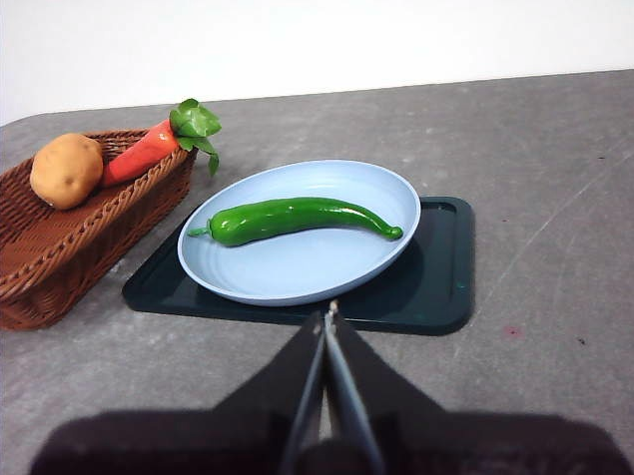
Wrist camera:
Prompt: distance camera the basket at (x=68, y=249)
In cm, please. Return JSON.
Response: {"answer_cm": 32.3}

Prompt: Range to the spot at pixel (x=217, y=241)? In cm, please. Return JSON.
Response: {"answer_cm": 39.3}

Prompt: I want to know how far the spot at pixel (x=226, y=378) is from the camera. In cm, please. Return JSON.
Response: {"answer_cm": 28.1}

Prompt: I'd like the distance from the camera to the tray at (x=437, y=288). In cm, please. Return JSON.
Response: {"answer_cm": 31.1}

Prompt: How much depth separates the spot at pixel (x=35, y=261) from the pepper at (x=293, y=218)? In cm, please. Return JSON.
Response: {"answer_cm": 7.4}

